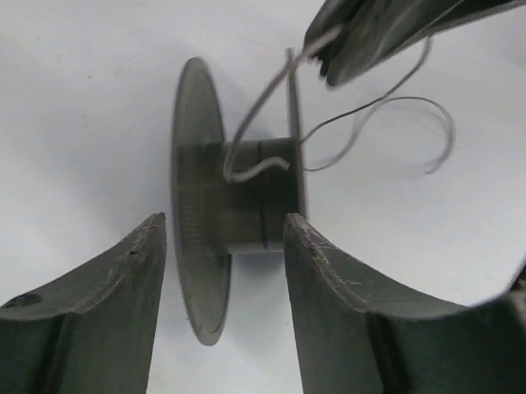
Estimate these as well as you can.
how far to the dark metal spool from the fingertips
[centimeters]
10.7
